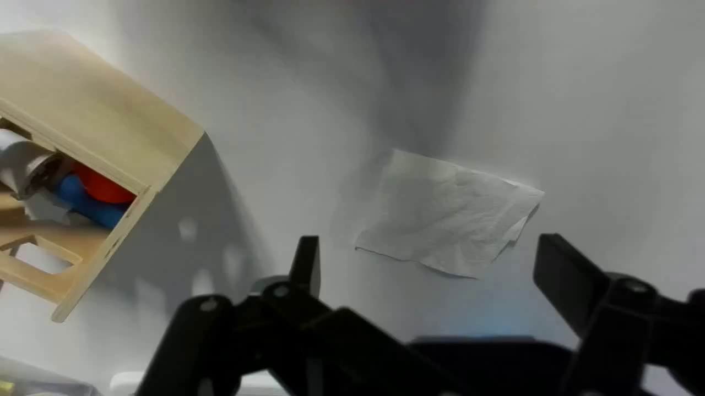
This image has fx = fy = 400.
Depth-wise, the spot at pixel 299,222 exceeds the spot at pixel 267,115 by 6.0 cm.
Depth comparison of the spot at pixel 51,166 and the spot at pixel 196,332: the farther is the spot at pixel 51,166.
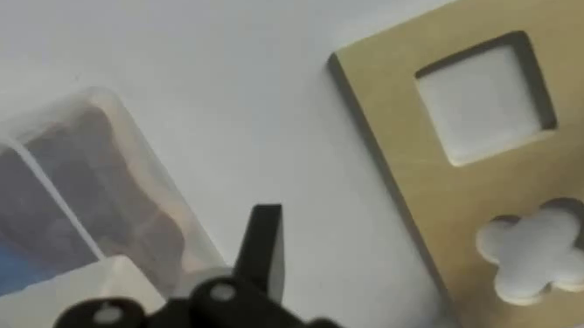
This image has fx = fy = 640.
Depth-wise, the spot at pixel 511,64 exceeds the spot at pixel 220,284 by 6.8 cm.
Depth comparison of the spot at pixel 194,58 and the spot at pixel 374,322: the farther is the spot at pixel 374,322.
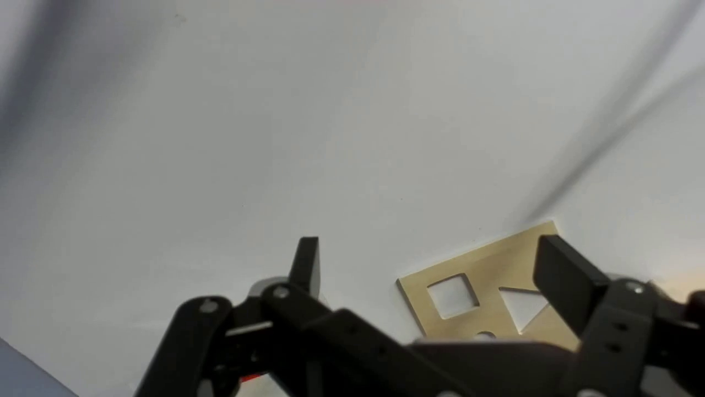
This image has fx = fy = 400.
Depth-wise, the spot at pixel 72,337 exceeds the spot at pixel 411,238 by 9.8 cm.
Depth comparison of the spot at pixel 25,106 and the spot at pixel 340,87: the farther is the spot at pixel 25,106.
